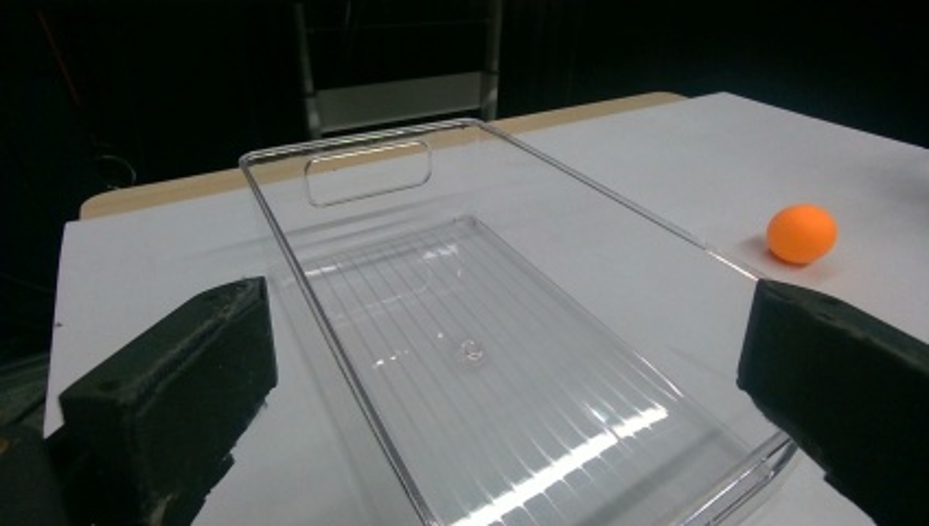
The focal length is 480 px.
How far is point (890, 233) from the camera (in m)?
0.379
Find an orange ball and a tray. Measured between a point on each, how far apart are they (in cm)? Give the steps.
Orange ball: pixel (800, 226), depth ≈ 31.5 cm
Tray: pixel (472, 268), depth ≈ 31.9 cm
Offset in the image plane ≈ 22.1 cm
Depth offset = 31.9 - 31.5 = 0.4 cm
Distance = sqrt(offset in the image plane^2 + depth offset^2) = sqrt(22.1^2 + 0.4^2) = 22.1 cm
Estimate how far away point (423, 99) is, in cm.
189.8
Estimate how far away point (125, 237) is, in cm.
33.6
